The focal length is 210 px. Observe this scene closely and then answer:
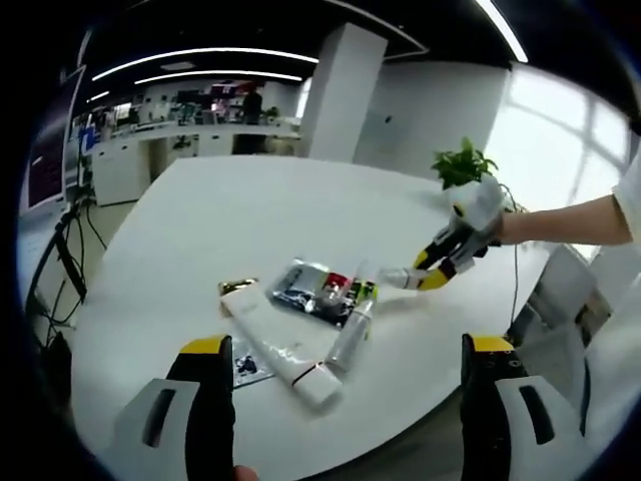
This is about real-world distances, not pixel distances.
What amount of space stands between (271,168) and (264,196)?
0.318 metres

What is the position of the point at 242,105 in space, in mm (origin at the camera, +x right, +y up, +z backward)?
(-1844, 2661, -3027)

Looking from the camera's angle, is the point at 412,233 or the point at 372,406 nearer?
the point at 372,406

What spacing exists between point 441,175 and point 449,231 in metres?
0.772

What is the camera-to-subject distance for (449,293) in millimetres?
398

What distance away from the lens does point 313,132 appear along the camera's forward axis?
96.91 inches

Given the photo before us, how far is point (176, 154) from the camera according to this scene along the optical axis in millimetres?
2927

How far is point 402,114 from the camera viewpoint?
2601mm

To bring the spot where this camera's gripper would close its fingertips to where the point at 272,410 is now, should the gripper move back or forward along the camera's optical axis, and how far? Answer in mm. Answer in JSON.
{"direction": "forward", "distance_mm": 38}

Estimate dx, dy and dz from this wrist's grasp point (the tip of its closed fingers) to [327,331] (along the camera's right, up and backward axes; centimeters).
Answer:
(-1.6, -6.2, -14.4)

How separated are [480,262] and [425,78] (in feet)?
9.812

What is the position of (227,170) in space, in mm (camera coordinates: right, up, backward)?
(-437, 295, -700)

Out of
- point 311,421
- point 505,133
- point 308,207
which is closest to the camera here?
point 311,421

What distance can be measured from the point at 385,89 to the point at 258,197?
343.5 centimetres

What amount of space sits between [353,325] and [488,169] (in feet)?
3.402

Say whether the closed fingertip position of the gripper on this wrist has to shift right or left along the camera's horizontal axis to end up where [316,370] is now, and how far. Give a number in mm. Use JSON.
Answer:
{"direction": "left", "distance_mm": 22}

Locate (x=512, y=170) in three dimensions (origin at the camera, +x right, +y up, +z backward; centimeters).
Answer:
(178.4, 79.2, -155.9)

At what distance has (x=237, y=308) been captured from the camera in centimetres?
24.2

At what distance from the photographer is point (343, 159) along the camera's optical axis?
295.9 cm

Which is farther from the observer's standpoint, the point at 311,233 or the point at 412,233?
the point at 412,233

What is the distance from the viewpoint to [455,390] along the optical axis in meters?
0.216

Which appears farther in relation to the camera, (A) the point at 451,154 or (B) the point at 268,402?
(A) the point at 451,154

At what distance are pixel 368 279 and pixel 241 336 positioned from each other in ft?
0.778

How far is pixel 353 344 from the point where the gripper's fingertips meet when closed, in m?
0.121

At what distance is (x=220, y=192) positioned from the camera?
53.3 centimetres

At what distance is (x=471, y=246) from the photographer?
280mm

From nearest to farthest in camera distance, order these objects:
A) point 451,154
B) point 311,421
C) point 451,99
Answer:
point 311,421
point 451,154
point 451,99
